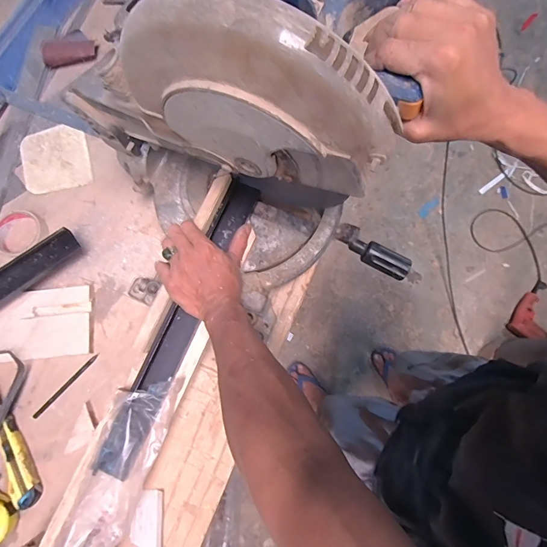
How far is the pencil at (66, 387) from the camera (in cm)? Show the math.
Opposite edges: (97, 354), (33, 418)
Actual size across the view ~ 15.2 cm
Size in the image = sqrt((97 - 33)**2 + (418 - 354)**2) = 91 px
Focal length ~ 350 px
Distance from the camera = focal length * actual size / size in the image = 350 * 15.2 / 91 = 58.5 cm
